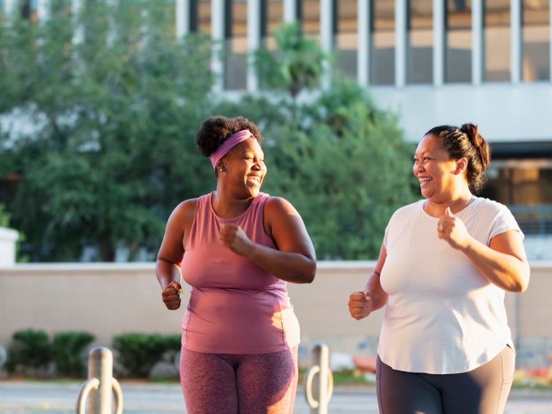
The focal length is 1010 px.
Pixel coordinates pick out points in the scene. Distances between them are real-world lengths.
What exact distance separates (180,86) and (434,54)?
42.5 feet

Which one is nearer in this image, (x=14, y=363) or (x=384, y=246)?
(x=384, y=246)

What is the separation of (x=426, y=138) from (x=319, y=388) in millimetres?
3510

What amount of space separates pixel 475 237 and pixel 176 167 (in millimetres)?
25601

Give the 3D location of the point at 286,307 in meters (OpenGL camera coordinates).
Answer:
(0.04, -0.41, -4.14)

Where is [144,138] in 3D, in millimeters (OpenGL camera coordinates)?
(-3752, 1954, -28983)

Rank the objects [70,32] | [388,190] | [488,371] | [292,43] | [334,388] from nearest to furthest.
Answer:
[488,371]
[334,388]
[388,190]
[70,32]
[292,43]

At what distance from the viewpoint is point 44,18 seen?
99.2 ft

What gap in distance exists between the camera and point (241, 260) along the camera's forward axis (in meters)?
4.03

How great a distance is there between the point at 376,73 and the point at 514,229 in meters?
36.6

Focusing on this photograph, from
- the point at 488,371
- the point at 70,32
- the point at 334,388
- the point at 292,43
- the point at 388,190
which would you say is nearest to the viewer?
the point at 488,371

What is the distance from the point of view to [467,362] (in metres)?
3.80

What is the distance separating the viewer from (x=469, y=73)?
39.2m

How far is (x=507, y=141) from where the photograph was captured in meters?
38.7

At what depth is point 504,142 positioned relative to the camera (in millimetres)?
38721

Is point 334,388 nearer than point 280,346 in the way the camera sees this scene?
No

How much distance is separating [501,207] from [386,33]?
36.7m

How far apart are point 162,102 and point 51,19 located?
4184 mm

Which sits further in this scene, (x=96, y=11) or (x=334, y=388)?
(x=96, y=11)

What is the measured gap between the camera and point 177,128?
28.5 meters

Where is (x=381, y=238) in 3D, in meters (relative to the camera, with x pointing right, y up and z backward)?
(2.38, -0.72, -22.84)

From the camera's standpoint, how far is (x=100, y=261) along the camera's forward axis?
31.7 metres

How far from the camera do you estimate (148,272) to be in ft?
60.6
